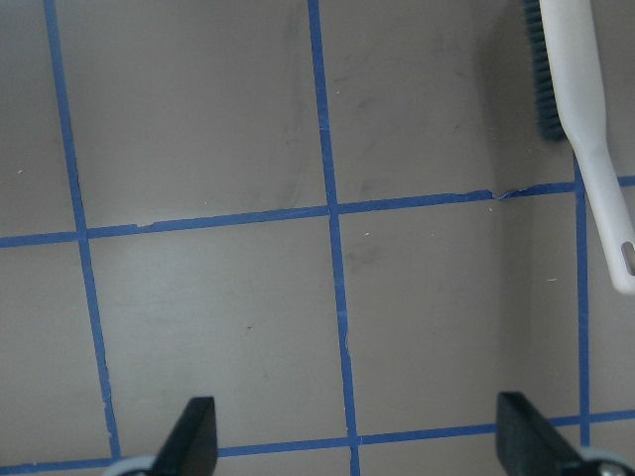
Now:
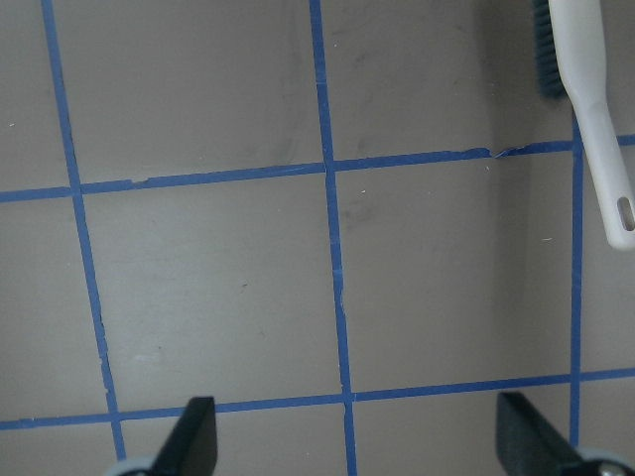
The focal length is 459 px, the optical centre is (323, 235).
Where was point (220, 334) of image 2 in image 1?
[225, 377]
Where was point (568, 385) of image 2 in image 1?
[577, 426]
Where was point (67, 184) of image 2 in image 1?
[74, 229]
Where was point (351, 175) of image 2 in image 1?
[355, 217]
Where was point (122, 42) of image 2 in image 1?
[129, 90]
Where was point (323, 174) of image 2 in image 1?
[327, 216]
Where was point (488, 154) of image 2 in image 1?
[491, 196]
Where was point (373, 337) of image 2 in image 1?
[379, 379]
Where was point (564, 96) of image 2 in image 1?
[564, 140]
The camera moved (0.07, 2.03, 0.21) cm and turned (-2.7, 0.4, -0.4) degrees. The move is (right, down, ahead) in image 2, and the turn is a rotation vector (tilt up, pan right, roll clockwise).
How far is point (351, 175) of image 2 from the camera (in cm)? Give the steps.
Match in image 1: (355, 217)
Lens distortion: small
Without the rotation = (355, 217) rotated by (2.7, -0.4, 0.4) degrees = (352, 196)
Shift in y = 196 - 175 = 21 px
Pixels from centre = 196 - 235 = -39 px
Depth = (focal length * move down - pixels from centre * move ahead) / shift = (459 * 2.03 - (-39) * 0.21) / 21 = (931.77 - (-8.19)) / 21 = 939.96 / 21 = 44.8 cm
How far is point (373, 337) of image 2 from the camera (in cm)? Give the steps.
Match in image 1: (379, 379)
Lens distortion: small
Without the rotation = (379, 379) rotated by (2.7, -0.4, 0.4) degrees = (374, 356)
Shift in y = 356 - 337 = 19 px
Pixels from centre = 356 - 235 = 121 px
Depth = (focal length * move down - pixels from centre * move ahead) / shift = (459 * 2.03 - 121 * 0.21) / 19 = (931.77 - 25.41) / 19 = 906.36 / 19 = 47.7 cm
